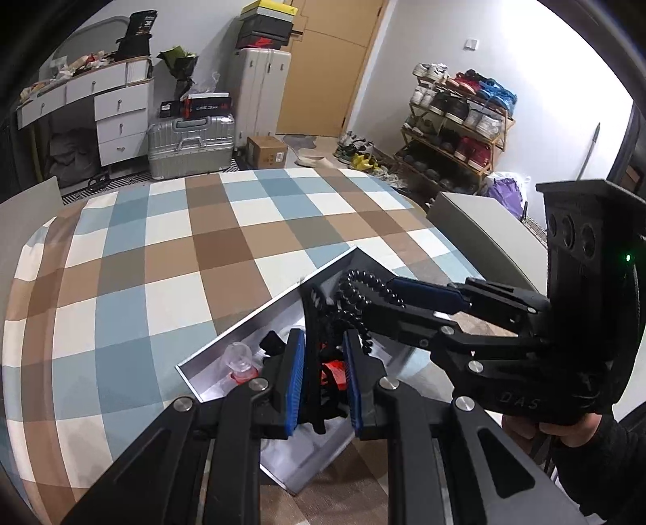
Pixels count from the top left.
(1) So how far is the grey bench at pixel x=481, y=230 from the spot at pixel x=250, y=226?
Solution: 40.3 centimeters
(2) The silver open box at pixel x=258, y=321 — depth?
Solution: It's 16.5 centimeters away.
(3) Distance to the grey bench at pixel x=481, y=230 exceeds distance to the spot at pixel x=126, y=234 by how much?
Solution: The gap is 15.0 centimeters.
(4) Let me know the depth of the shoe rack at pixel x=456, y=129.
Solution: 119.1 centimeters from the camera.
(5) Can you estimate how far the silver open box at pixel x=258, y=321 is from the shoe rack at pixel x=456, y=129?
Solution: I'd say 164.8 centimeters.
